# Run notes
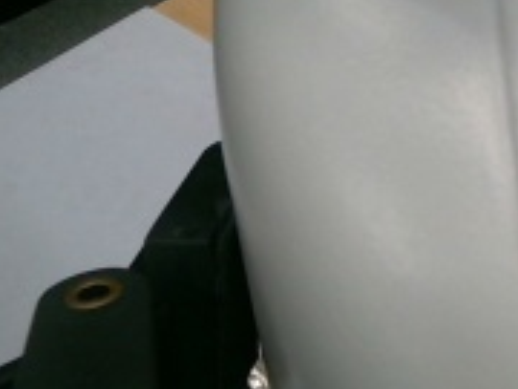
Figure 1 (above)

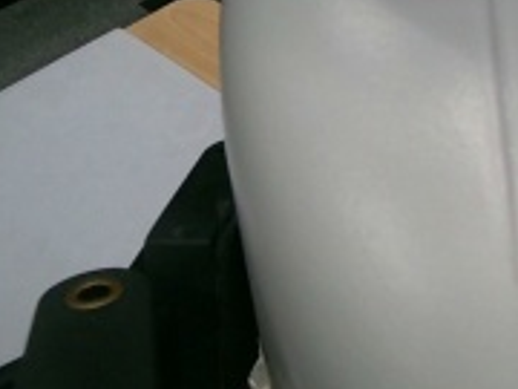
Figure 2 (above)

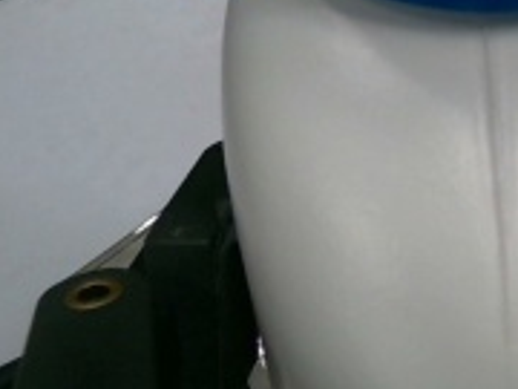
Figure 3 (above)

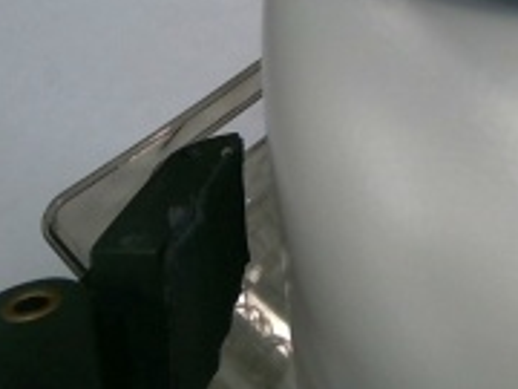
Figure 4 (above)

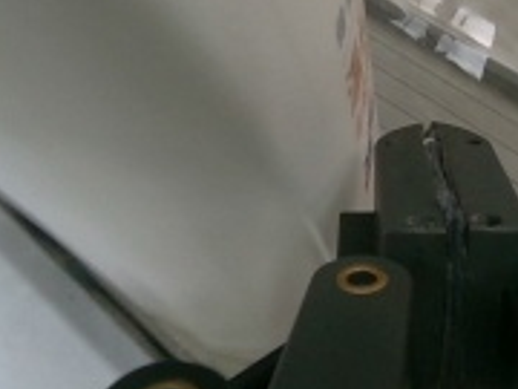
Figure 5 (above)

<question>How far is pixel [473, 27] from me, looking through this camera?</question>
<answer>Around 8.8 inches.</answer>
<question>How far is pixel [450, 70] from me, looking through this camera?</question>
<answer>Around 8.9 inches.</answer>
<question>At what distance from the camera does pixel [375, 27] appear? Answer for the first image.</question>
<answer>Around 2.5 inches.</answer>
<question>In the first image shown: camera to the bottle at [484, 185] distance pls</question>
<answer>Around 2.3 inches.</answer>
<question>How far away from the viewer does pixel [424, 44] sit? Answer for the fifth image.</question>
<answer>Around 9.3 inches.</answer>
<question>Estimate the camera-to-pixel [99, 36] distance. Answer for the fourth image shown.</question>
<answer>Around 14.0 inches.</answer>
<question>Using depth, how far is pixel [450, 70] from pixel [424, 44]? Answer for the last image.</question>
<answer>Around 0.6 inches.</answer>
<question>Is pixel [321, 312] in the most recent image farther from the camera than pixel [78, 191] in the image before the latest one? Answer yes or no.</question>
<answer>No.</answer>
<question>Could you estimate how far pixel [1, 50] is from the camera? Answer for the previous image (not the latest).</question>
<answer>Around 14.0 inches.</answer>
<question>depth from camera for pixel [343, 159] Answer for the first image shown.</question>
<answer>Around 2.5 inches.</answer>
